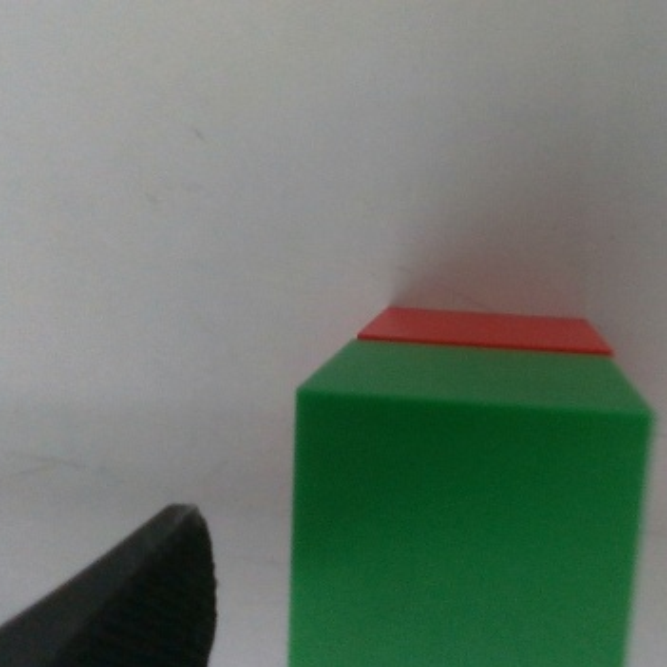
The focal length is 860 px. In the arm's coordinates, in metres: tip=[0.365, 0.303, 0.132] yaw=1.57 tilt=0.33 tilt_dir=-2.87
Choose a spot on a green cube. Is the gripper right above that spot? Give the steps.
Green cube: pixel (470, 512)
Going straight down, the gripper lands at: (466, 573)
Error right in the picture: about 0.000 m
Error up in the picture: about 0.008 m
Picture right, in the arm's axes = (cos(yaw), sin(yaw)) = (cos(1.57), sin(1.57)) = (0.001, 1.000)
Picture up, in the arm's axes = (-sin(yaw), cos(yaw)) = (-1.000, 0.001)
Move = error right * picture right + error up * picture up = 0.000 * (0.001, 1.000) + 0.008 * (-1.000, 0.001) = (-0.008, 0.000) m
Target = tip + move = (0.365, 0.303) + (-0.008, 0.000) = (0.357, 0.303) m
Length of the move = sqrt((-0.008)^2 + 0.000^2) = 0.008 m
Lined up (within 0.02 m)? 0.008 < 0.02, so yes
